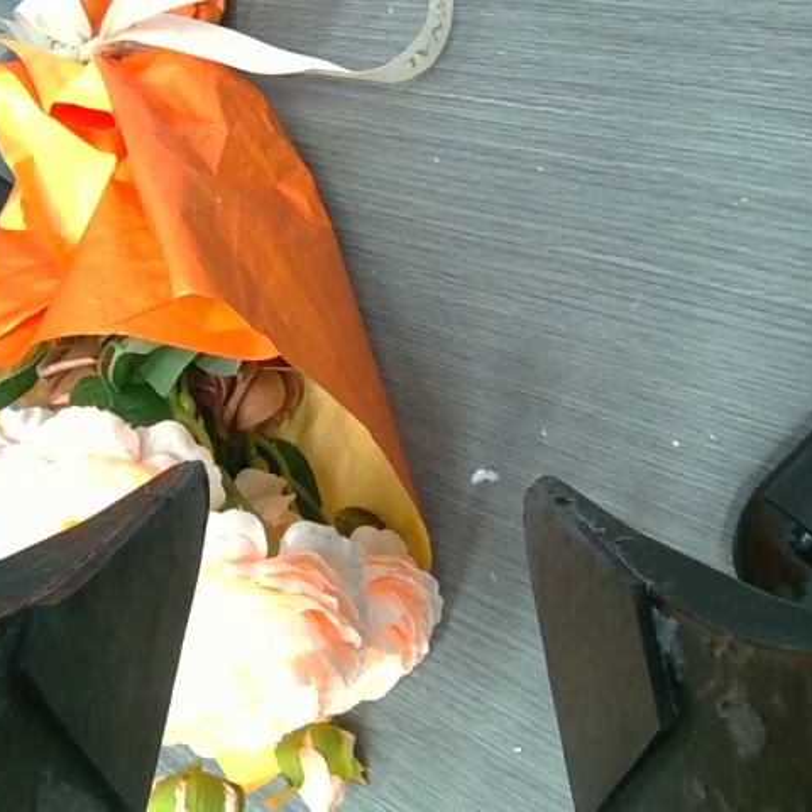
[INFO] jaw tips to the orange paper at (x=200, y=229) forward along the gripper's axis: 9.6 cm.
[INFO] the limp cream ribbon L/R of the fingertips: Left.
[INFO] the orange paper L/R of the fingertips: Left.
[INFO] the limp cream ribbon depth (from camera): 29.8 cm.
